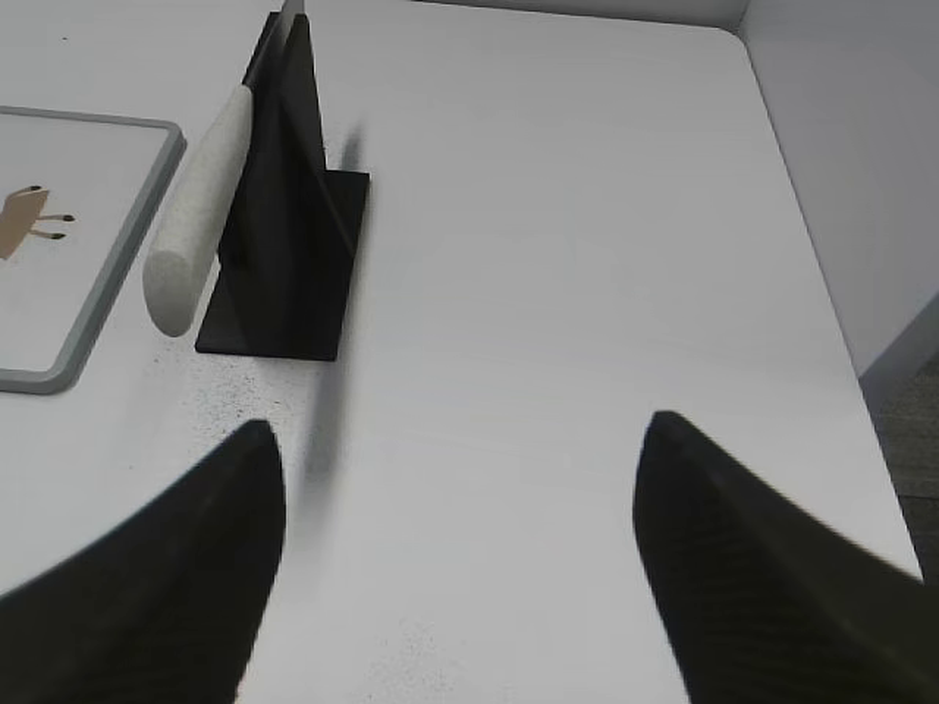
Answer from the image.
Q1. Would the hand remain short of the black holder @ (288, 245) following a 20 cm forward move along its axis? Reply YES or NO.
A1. YES

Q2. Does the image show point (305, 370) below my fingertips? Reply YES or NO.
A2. NO

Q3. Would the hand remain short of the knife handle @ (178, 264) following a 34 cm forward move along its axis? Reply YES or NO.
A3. NO

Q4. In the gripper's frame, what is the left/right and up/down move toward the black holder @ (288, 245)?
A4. 0.093 m left; 0.052 m down

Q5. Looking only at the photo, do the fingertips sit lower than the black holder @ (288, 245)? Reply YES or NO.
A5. YES

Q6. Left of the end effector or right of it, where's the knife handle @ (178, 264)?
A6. left

